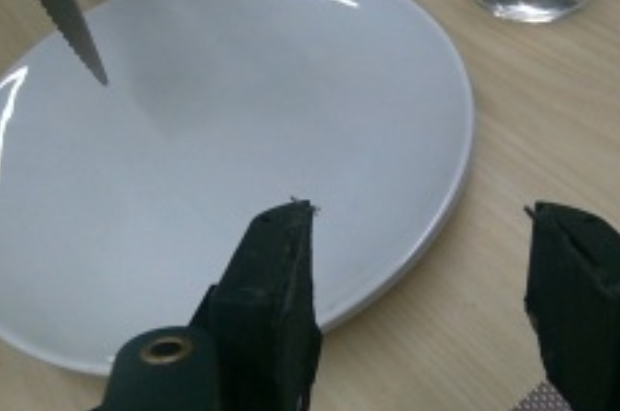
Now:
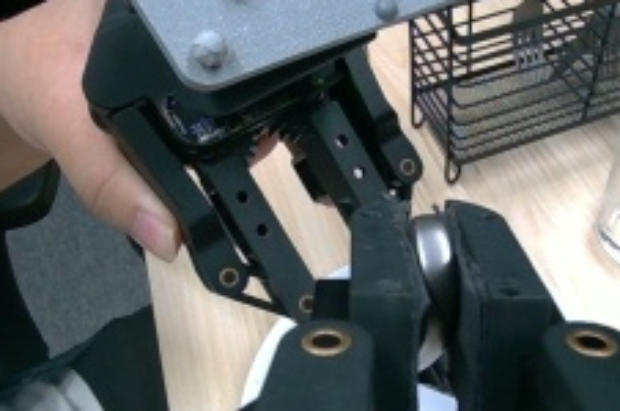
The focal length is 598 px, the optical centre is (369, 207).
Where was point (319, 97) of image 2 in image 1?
out of view
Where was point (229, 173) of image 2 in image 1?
moved
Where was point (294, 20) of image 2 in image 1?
out of view
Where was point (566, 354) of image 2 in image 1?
on the gripper
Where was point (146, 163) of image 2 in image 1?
out of view
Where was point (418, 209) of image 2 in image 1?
out of view
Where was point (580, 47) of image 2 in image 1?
out of view
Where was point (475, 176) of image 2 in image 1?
out of view
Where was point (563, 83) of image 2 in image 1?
out of view
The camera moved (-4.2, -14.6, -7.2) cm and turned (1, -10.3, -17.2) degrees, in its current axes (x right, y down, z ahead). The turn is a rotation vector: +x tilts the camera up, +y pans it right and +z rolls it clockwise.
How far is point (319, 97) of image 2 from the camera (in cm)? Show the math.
Match in image 1: out of view, so can't triangulate
Estimated depth ~ 16.9 cm
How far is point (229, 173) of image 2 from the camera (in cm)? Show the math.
Match in image 1: it moved, so can't triangulate
Estimated depth ~ 15.8 cm
